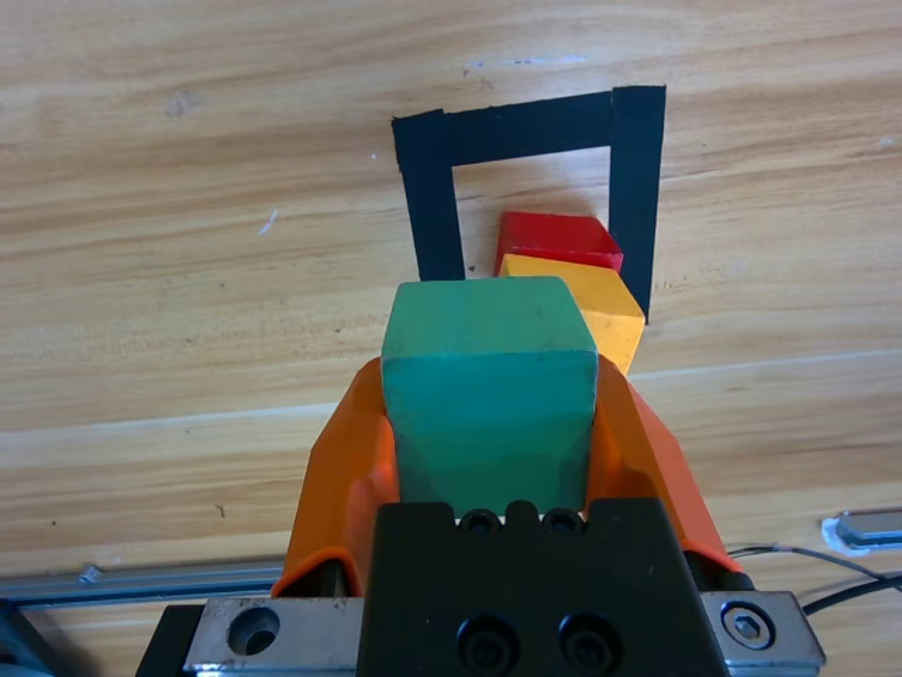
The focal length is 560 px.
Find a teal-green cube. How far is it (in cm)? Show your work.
Position in the image: (489, 360)
Edge pixels: (385, 401), (594, 391)
Size in pixels = sqrt((594 - 385)**2 + (401 - 391)**2) = 209 px
Actual size ~ 4.2 cm
Depth = focal length * actual size / size in pixels = 560 * 4.2 / 209 = 11.3 cm
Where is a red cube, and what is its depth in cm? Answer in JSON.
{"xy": [543, 236], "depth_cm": 20.7}
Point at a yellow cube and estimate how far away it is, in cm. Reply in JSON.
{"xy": [612, 313], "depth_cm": 16.4}
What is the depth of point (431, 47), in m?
0.197
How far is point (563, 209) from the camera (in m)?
0.228
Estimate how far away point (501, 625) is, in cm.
6.3
